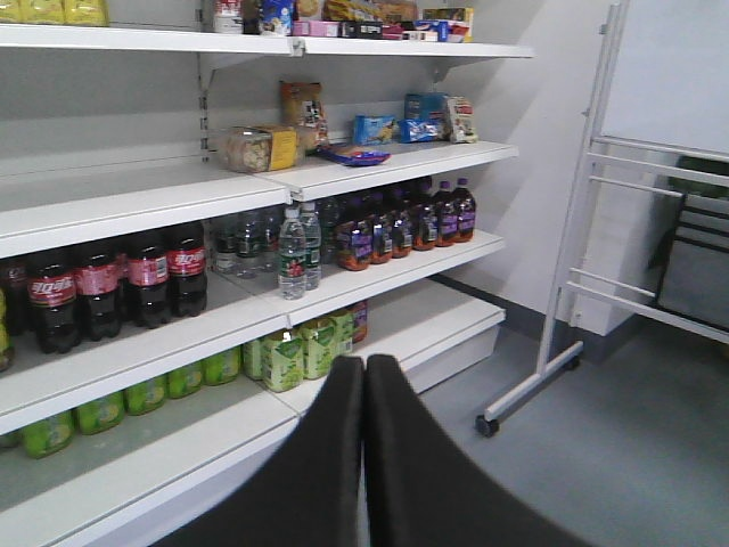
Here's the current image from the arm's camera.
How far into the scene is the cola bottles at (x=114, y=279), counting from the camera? about 111.5cm
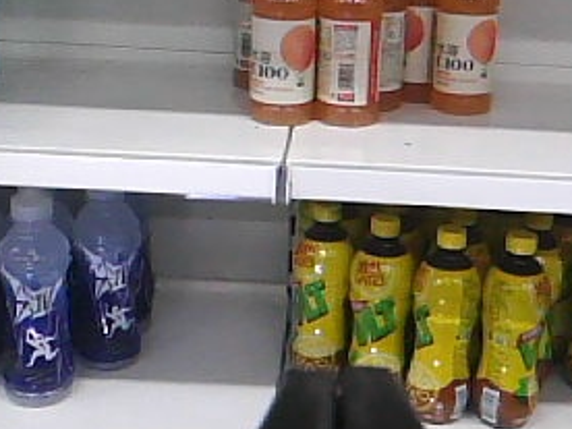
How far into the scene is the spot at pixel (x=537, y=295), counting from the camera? about 99.0cm
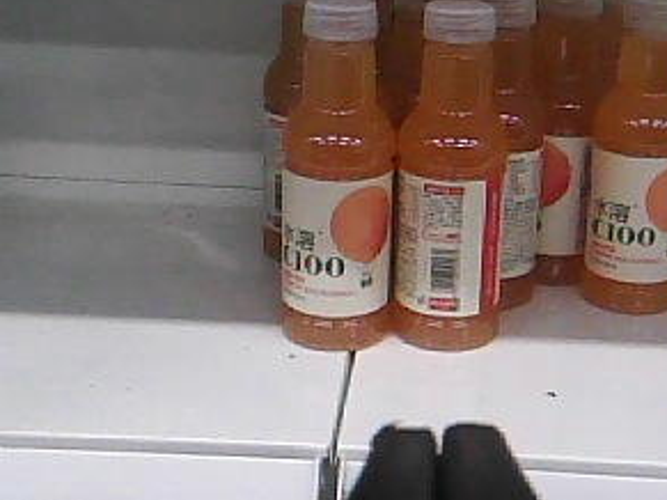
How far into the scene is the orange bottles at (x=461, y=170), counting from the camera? about 61.4cm
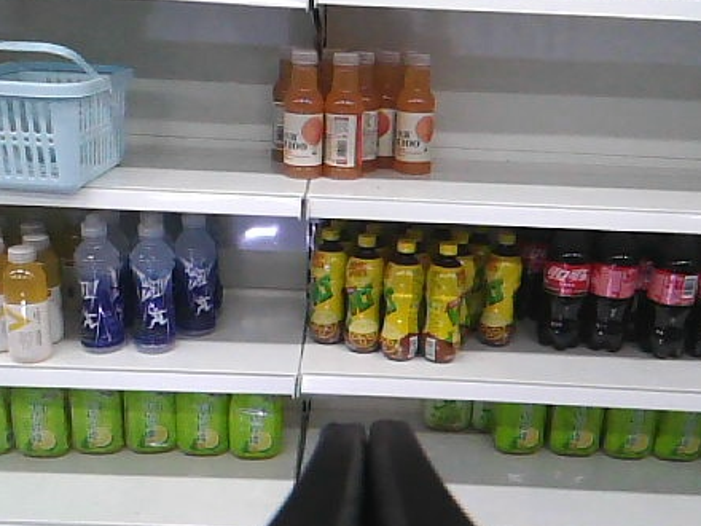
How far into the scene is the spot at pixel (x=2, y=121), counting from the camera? about 108.4cm
